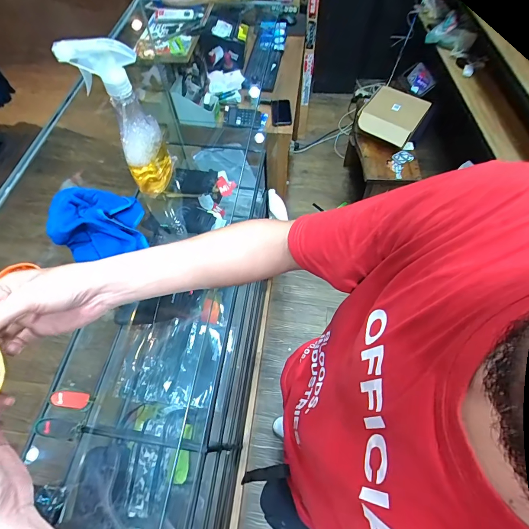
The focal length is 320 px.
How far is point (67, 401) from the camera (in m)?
0.640
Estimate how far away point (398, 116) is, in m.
1.481
